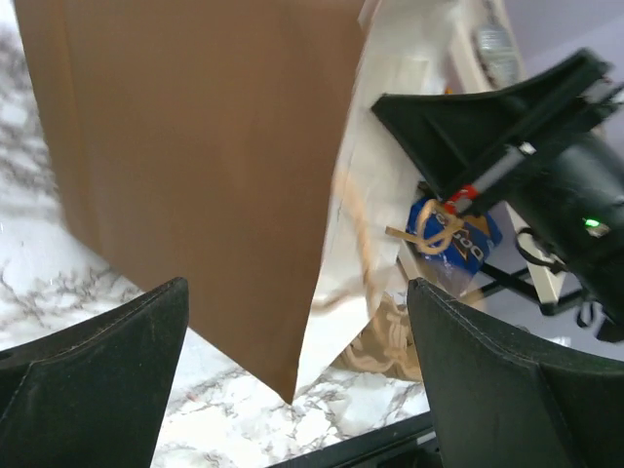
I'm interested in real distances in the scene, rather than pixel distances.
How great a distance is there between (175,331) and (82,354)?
5.3 cm

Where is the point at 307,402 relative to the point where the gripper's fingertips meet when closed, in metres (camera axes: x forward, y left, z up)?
(0.352, 0.003, -0.197)

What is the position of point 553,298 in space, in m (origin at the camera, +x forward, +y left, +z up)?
(0.535, -0.338, -0.085)

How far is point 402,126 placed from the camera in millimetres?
249

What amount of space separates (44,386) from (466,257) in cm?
68.4

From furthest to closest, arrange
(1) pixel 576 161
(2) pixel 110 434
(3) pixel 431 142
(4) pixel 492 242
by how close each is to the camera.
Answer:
(4) pixel 492 242, (3) pixel 431 142, (1) pixel 576 161, (2) pixel 110 434

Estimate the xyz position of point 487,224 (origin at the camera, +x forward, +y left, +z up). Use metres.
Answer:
(0.785, -0.358, 0.029)

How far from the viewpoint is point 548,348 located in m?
0.08

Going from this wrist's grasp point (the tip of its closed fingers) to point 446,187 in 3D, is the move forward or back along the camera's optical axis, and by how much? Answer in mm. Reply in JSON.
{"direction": "forward", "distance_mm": 79}

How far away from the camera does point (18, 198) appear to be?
13.13 inches

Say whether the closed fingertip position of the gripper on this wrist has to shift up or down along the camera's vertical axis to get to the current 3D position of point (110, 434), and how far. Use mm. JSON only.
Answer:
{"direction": "down", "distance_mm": 29}

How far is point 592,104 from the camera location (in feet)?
0.58

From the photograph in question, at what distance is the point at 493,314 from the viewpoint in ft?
2.75

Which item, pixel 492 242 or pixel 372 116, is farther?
pixel 492 242

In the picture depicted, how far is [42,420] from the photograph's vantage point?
6.9 cm

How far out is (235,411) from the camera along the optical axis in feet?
1.42

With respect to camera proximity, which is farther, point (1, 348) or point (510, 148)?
point (1, 348)

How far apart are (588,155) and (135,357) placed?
0.22 m

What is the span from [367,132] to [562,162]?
11.4 cm

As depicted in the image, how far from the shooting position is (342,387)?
547mm

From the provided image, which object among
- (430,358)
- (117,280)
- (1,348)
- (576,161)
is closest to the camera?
(430,358)

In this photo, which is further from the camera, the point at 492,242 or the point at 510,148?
the point at 492,242

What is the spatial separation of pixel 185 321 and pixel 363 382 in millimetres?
487

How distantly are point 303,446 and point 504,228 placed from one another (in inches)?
24.11

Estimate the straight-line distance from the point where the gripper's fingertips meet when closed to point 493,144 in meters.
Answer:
0.15

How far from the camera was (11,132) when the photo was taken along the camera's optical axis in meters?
0.34

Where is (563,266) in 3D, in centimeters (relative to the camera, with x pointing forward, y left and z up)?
(23.5, -15.5, -1.7)
